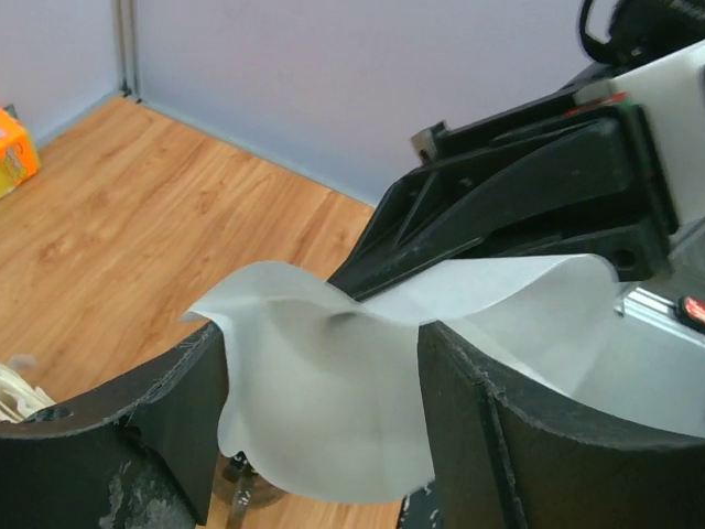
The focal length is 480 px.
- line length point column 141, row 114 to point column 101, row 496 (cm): 93.6
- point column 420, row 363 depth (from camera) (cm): 14.3
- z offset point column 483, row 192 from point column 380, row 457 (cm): 2.4
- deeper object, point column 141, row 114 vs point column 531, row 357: point column 141, row 114
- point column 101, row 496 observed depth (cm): 6.0
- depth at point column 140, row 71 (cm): 90.7
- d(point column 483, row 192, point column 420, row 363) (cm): 6.8
